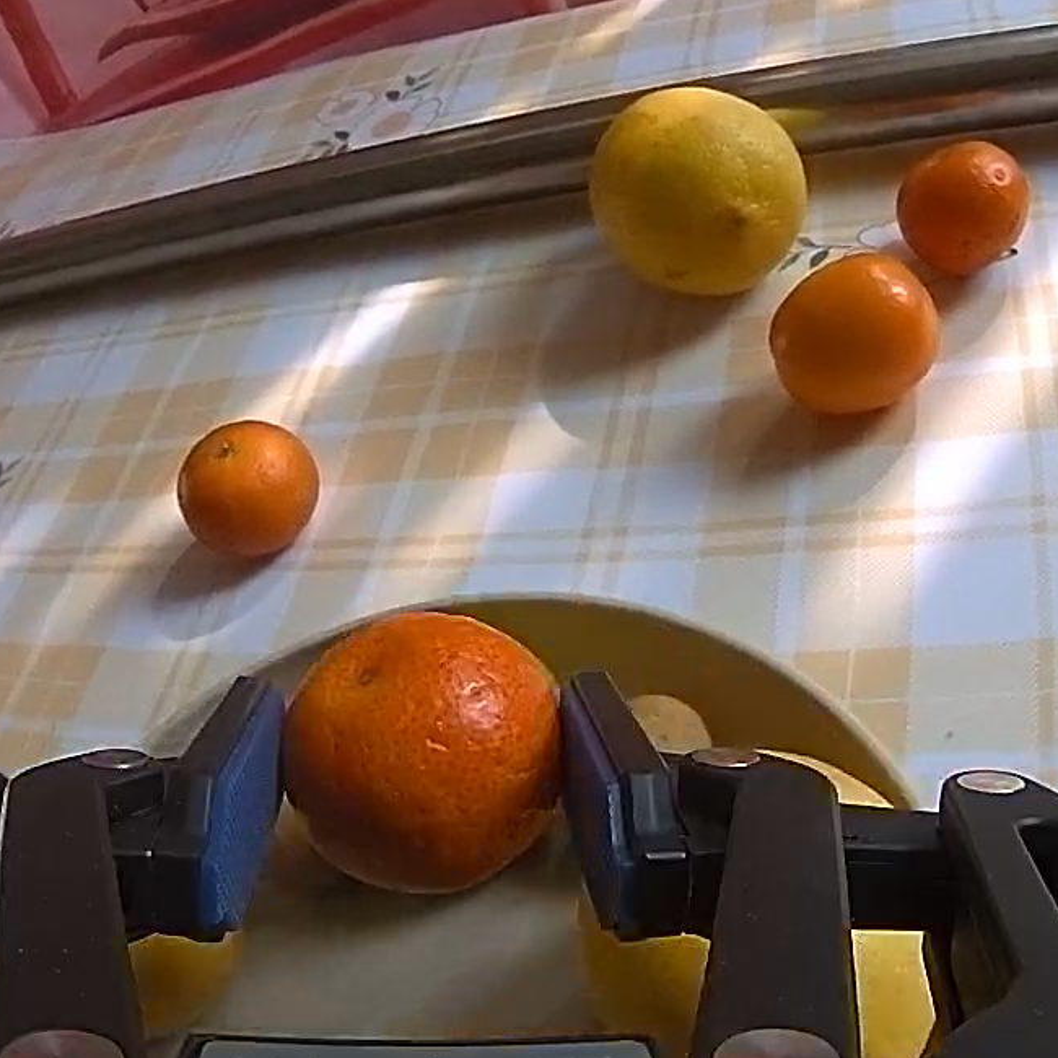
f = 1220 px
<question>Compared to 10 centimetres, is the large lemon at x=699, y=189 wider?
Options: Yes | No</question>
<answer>No</answer>
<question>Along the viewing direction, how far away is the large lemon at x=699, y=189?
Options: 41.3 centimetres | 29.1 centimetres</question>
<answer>29.1 centimetres</answer>
